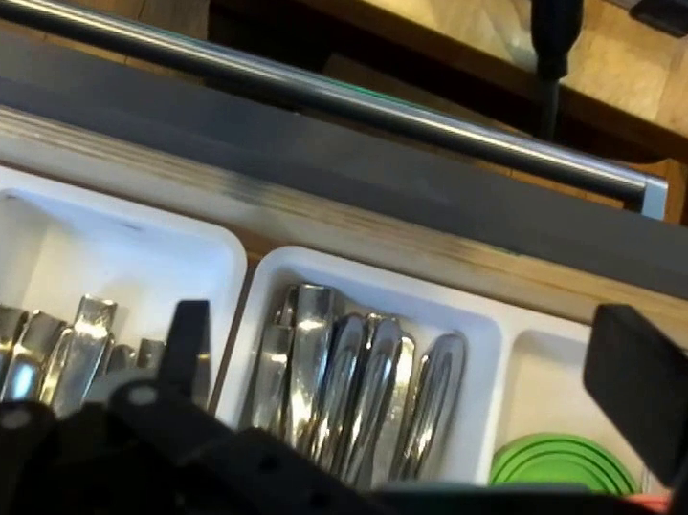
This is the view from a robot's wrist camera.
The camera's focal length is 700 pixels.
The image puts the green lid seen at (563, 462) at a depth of 37.5cm.
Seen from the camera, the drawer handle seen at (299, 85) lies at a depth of 29.9cm.
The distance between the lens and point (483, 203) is 27.4cm.
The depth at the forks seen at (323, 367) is 34.4cm.
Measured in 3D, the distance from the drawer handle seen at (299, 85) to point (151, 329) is 14.4cm.
